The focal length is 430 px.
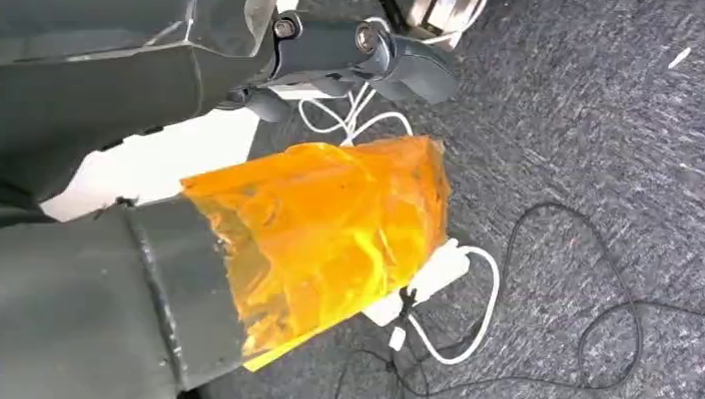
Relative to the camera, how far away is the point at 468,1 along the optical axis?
25.40 inches

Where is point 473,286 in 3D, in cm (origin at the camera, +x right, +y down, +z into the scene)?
(18.4, 13.3, 66.2)

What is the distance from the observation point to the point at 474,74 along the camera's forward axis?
0.650 meters

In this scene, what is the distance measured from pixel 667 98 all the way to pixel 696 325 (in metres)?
0.250

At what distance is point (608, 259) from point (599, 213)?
0.057 metres

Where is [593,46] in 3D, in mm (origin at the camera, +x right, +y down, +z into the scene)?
(296, -188, 532)

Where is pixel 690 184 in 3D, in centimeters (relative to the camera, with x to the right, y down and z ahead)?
(36.7, -1.6, 47.1)

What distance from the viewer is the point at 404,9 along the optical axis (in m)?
0.745

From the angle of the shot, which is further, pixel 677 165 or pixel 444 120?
pixel 444 120

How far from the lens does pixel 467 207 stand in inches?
26.20

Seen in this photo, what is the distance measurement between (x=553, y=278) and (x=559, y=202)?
10.2cm

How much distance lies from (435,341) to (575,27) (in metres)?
0.506

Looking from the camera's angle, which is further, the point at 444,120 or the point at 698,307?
the point at 444,120

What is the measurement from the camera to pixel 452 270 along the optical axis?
26.08 inches

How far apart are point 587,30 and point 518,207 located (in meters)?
0.239

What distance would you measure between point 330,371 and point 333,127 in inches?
20.24

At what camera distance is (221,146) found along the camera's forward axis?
109.8 centimetres

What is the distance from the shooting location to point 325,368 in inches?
36.40

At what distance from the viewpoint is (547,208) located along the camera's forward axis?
580 millimetres

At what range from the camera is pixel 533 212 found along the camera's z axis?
59.4 cm

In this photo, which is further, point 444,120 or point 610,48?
point 444,120
